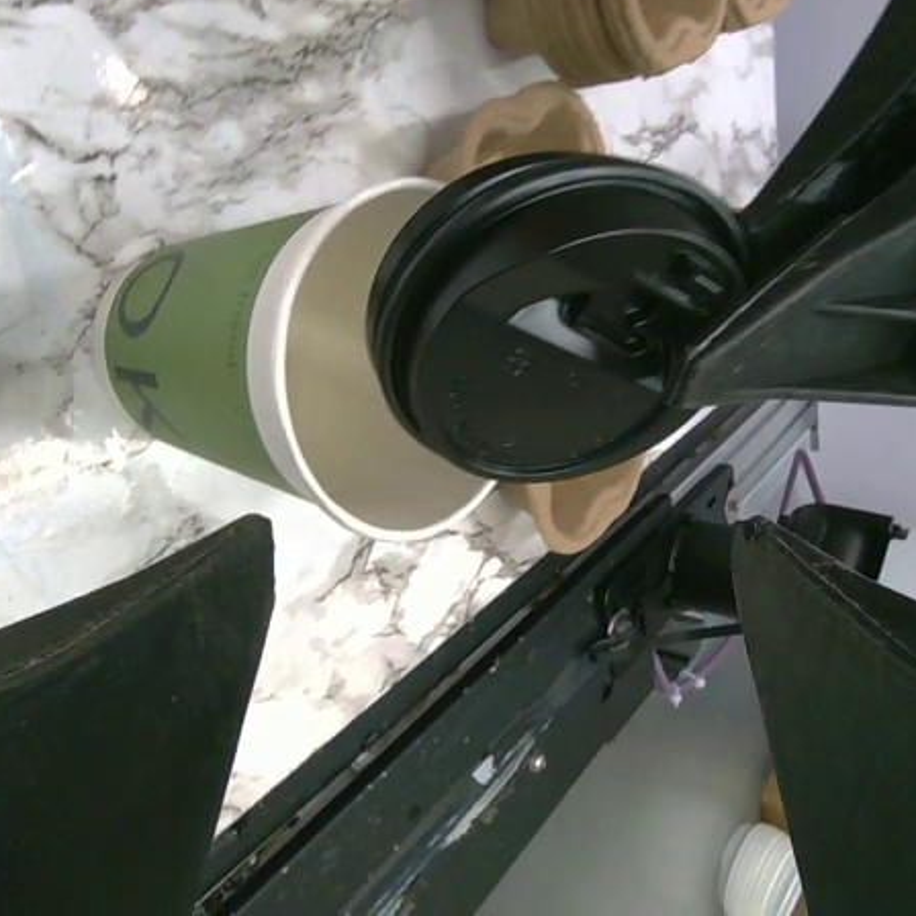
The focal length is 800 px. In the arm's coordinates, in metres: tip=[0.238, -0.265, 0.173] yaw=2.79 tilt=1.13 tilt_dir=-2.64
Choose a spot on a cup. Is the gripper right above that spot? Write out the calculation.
Cup: at (230, 334)
Where the gripper would land: (310, 501)
Error right in the picture ~ -0.010 m
Error up in the picture ~ 0.038 m
Picture right, in the arm's axes = (cos(yaw), sin(yaw)) = (cos(2.79), sin(2.79)) = (-0.939, 0.344)
Picture up, in the arm's axes = (-sin(yaw), cos(yaw)) = (-0.344, -0.939)
Move = error right * picture right + error up * picture up = -0.010 * (-0.939, 0.344) + 0.038 * (-0.344, -0.939) = (-0.004, -0.039) m
Goal = tip + move = (0.238, -0.265) + (-0.004, -0.039) = (0.234, -0.304) m
Length of the move = sqrt((-0.004)**2 + (-0.039)**2) = 0.039 m
Lined up (within 0.02 m)? 0.039 >= 0.02, so no
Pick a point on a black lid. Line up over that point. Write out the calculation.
Black lid: at (542, 297)
Where the gripper would land: (310, 501)
Error right in the picture ~ 0.016 m
Error up in the picture ~ 0.044 m
Picture right, in the arm's axes = (cos(yaw), sin(yaw)) = (cos(2.79), sin(2.79)) = (-0.939, 0.344)
Picture up, in the arm's axes = (-sin(yaw), cos(yaw)) = (-0.344, -0.939)
Move = error right * picture right + error up * picture up = 0.016 * (-0.939, 0.344) + 0.044 * (-0.344, -0.939) = (-0.030, -0.036) m
Goal = tip + move = (0.238, -0.265) + (-0.030, -0.036) = (0.208, -0.301) m
Length of the move = sqrt((-0.030)**2 + (-0.036)**2) = 0.047 m
Lined up already (within 0.02 m)? 0.047 >= 0.02, so no
